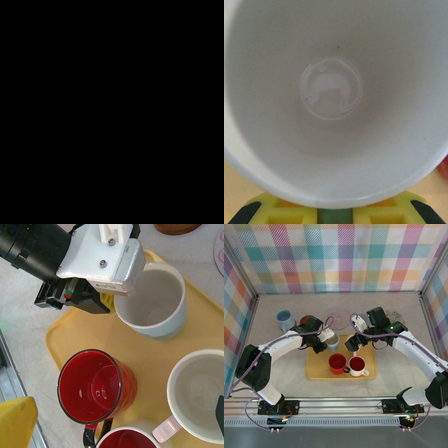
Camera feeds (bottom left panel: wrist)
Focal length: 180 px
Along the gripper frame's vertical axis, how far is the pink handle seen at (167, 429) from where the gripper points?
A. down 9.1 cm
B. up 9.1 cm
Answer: A
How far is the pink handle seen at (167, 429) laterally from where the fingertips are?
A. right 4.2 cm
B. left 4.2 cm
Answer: A
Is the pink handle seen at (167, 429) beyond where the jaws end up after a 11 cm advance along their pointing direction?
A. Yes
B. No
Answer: B
